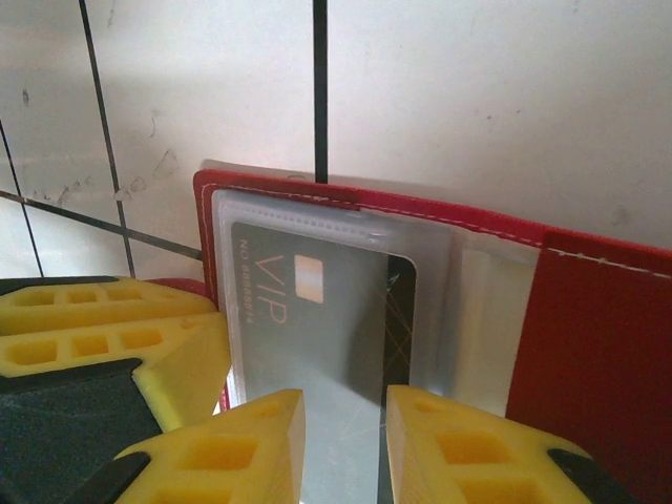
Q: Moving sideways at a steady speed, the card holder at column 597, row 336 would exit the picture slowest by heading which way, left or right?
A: left
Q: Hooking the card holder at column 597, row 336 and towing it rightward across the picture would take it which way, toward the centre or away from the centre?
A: away from the centre
